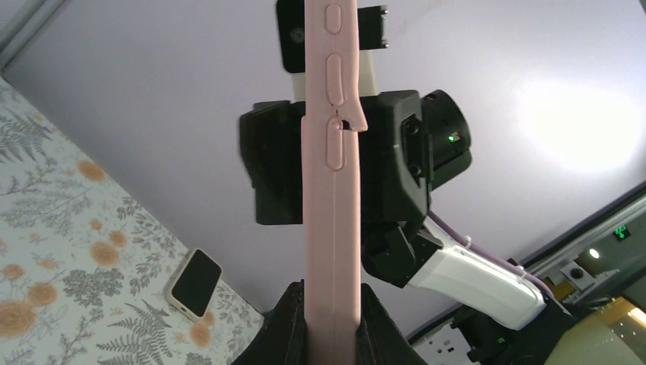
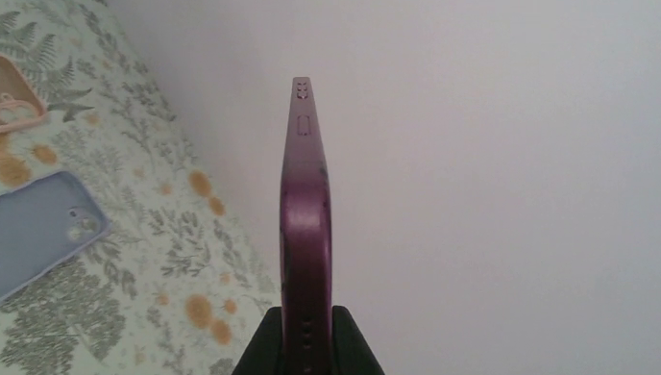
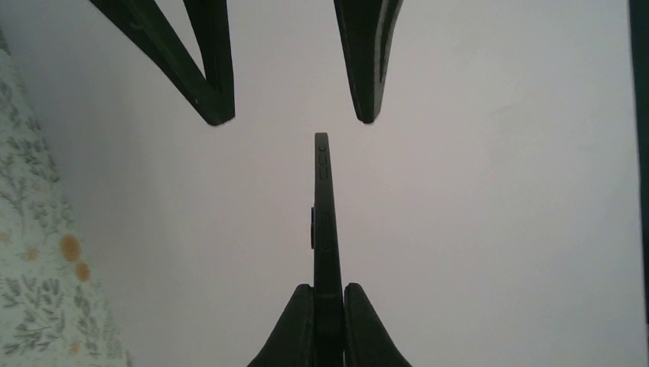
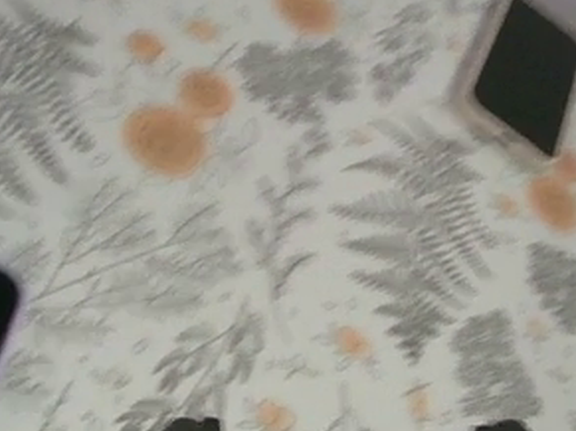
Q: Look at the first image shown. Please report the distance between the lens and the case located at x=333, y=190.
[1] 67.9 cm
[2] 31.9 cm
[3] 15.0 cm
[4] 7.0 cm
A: [4]
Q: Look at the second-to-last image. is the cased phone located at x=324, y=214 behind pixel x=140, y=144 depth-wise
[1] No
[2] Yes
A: [1]
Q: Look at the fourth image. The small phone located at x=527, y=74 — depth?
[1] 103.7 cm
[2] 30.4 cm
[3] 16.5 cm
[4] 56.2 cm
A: [4]
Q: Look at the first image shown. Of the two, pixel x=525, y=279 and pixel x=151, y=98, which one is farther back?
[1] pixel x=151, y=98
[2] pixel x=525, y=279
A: [1]
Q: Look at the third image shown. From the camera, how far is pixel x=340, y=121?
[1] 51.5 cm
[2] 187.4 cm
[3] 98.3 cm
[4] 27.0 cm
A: [1]
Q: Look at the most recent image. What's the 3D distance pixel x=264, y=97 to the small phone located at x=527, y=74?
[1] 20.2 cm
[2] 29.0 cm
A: [1]
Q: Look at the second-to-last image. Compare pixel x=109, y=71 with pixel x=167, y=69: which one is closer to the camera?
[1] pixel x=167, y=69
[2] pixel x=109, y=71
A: [1]
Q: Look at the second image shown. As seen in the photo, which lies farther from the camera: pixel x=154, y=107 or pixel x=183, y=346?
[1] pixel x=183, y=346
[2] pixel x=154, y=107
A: [2]
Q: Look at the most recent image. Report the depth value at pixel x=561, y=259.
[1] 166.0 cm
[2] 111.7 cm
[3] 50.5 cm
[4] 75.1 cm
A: [3]
